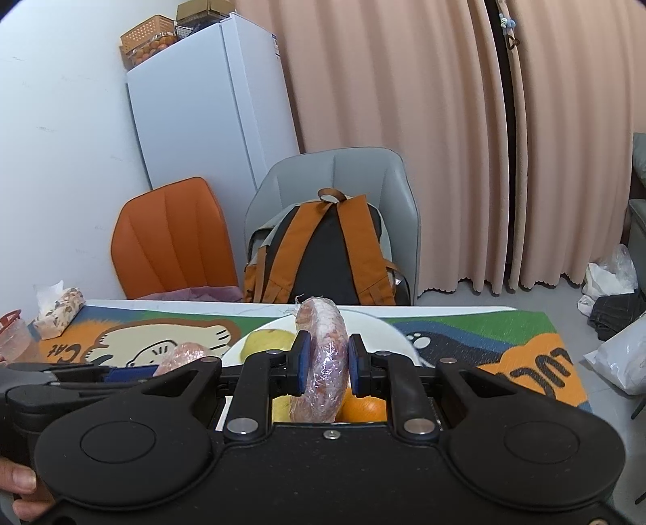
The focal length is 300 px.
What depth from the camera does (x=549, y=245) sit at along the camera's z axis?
1.27 m

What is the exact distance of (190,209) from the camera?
0.96 m

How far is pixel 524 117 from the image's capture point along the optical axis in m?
1.01

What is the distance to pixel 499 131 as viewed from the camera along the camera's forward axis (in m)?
1.07

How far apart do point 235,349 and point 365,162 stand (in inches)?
22.21

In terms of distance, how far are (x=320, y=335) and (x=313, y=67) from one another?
138.3 centimetres

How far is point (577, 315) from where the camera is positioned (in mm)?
1157

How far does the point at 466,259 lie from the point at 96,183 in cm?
171.6

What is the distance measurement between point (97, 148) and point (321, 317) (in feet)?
3.86

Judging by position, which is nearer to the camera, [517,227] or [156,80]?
[156,80]

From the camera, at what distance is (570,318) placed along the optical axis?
1.15m

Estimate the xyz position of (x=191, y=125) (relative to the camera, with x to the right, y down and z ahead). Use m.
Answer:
(-0.503, -0.504, 0.912)

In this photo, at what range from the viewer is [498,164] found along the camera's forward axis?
1154 millimetres

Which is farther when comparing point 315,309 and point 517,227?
point 517,227

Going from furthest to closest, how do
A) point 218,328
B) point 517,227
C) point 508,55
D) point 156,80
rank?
1. point 517,227
2. point 508,55
3. point 156,80
4. point 218,328

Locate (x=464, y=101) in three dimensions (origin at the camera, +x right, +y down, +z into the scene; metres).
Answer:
(0.587, -0.725, 1.092)

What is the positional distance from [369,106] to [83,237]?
1267 mm

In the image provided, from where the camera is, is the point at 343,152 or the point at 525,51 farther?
the point at 525,51

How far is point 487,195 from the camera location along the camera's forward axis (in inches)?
48.89

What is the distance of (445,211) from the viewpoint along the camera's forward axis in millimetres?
1341

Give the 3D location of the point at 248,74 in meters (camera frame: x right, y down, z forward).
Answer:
(-0.276, -0.640, 0.830)

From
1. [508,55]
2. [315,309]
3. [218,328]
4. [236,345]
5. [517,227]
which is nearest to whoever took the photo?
[315,309]

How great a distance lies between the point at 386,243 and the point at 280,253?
0.23m
